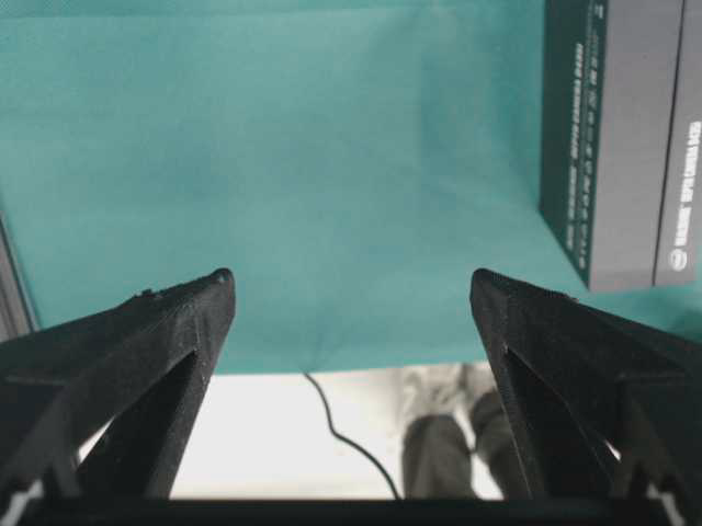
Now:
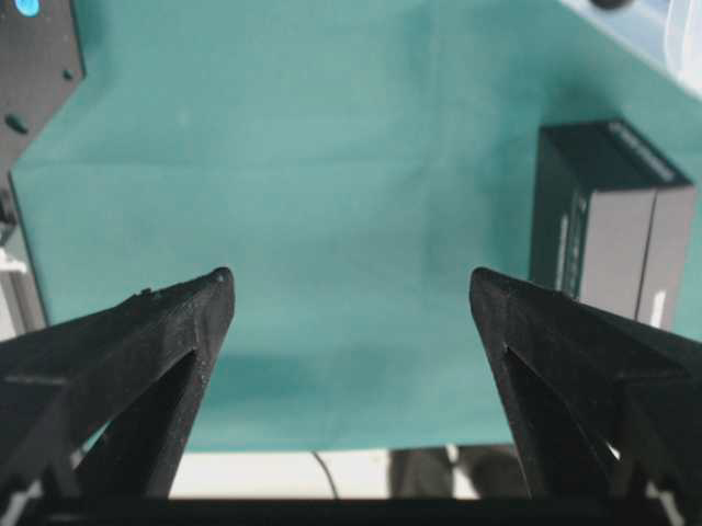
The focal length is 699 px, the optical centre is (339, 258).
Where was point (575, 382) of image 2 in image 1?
on the gripper
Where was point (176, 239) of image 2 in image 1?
[129, 85]
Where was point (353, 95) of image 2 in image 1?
out of view
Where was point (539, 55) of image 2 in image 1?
out of view
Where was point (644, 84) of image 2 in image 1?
out of view
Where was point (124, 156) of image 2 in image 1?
out of view
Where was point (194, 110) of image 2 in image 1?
out of view
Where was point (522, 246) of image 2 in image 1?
[530, 84]
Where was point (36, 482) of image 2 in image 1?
on the gripper
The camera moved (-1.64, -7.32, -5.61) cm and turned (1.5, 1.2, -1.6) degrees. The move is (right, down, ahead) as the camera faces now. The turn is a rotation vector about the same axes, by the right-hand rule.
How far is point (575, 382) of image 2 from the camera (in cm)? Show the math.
In image 1: it moves with the camera, so can't triangulate
Estimated depth ≈ 10.1 cm
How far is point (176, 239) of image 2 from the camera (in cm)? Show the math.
In image 1: (129, 85)
Lens distortion: small
With the camera's turn undone = (129, 85) rotated by (-1.5, -1.2, 1.6) degrees = (119, 97)
Disparity in y = 97 - 239 = -142 px
Pixels from centre = 97 - 258 = -161 px
Depth = (focal length · move down - pixels from centre · move ahead) / disparity = (699 · (-7.32) - (-161) · (-5.61)) / (-142) = (-5116.68 - 903.21) / (-142) = -6019.89 / (-142) = 42.4 cm
